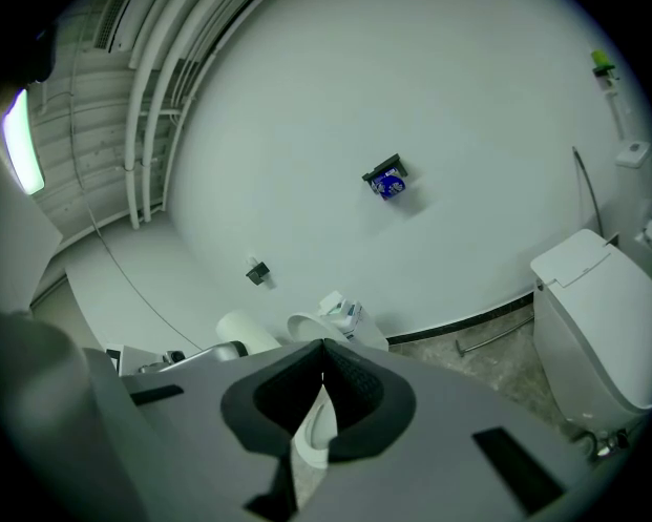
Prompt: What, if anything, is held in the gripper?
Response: Nothing that can be seen

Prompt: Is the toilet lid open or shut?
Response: The toilet lid is shut.

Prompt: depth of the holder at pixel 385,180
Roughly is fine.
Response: 540 mm

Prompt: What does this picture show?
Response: A wide-angle view of a bathroom with a white toilet, pale walls with small dark fixtures on them, and exposed pipes along the ceiling, with a grey and black gripper in the foreground.

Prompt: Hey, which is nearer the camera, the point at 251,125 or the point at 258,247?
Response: the point at 251,125

